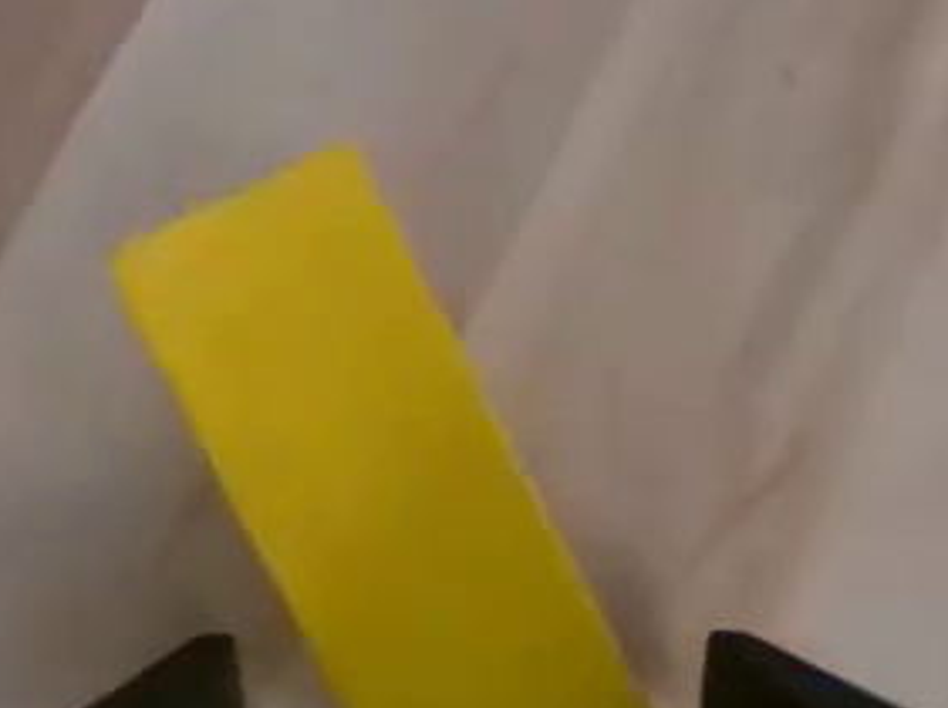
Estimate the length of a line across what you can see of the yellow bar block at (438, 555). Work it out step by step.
Actual size ≈ 2.3 cm
Edges: (300, 628), (539, 503)
Size in pixels = sqrt((539 - 300)^2 + (628 - 503)^2) = 270 px
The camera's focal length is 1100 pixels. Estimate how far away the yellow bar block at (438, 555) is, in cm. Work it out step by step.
Distance from the camera = focal length * actual size / size in pixels = 1100 * 2.3 / 270 = 9.4 cm
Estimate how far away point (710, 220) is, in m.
0.114
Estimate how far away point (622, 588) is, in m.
0.113
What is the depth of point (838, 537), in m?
0.116
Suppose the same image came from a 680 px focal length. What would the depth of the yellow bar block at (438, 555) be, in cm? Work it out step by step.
Distance from the camera = focal length * actual size / size in pixels = 680 * 2.3 / 270 = 5.8 cm
